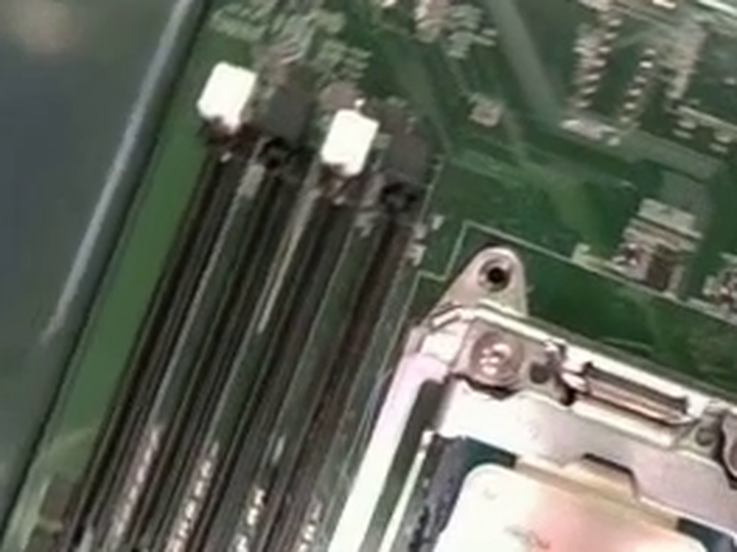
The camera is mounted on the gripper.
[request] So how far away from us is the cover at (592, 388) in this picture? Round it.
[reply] 7 inches
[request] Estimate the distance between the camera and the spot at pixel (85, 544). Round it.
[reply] 8 inches
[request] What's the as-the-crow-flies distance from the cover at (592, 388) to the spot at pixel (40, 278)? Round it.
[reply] 4 inches
